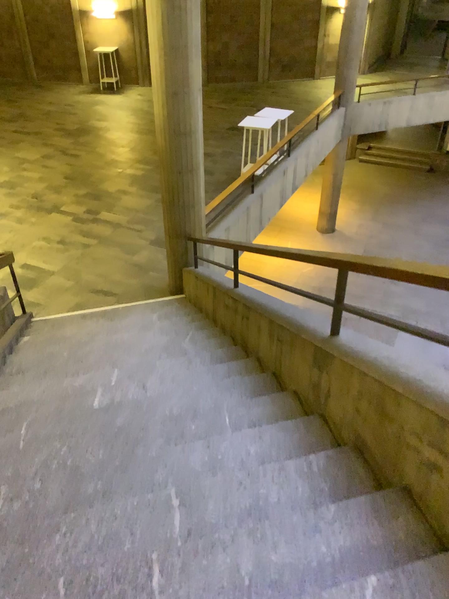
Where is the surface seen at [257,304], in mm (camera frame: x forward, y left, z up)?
(3396, -231, -76)

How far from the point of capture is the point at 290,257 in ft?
8.50

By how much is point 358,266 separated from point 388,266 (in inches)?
8.8

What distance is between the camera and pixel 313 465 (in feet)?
6.88

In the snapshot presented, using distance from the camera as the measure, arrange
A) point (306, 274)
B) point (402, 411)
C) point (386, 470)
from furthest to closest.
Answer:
point (306, 274) > point (386, 470) > point (402, 411)

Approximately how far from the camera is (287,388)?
9.65 ft

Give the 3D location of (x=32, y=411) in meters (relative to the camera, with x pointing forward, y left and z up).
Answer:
(3.07, 1.18, -0.74)

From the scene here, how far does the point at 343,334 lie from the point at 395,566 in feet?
3.48

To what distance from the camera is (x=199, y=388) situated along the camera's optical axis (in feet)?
10.3

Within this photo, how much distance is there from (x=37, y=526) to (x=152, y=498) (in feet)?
1.45

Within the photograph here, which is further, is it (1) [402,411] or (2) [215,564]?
(1) [402,411]

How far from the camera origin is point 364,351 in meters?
2.20

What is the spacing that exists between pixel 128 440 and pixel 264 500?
895 millimetres

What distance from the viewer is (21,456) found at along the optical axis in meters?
2.51

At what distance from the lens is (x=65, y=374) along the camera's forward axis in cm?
376

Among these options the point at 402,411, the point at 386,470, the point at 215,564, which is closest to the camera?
the point at 215,564

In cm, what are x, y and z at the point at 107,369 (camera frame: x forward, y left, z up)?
(375, 88, -58)

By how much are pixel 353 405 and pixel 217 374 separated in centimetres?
138

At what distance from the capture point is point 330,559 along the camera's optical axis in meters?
1.59

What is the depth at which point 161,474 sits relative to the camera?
2.17 metres

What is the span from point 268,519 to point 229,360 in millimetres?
1895

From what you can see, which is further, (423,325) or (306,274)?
(306,274)
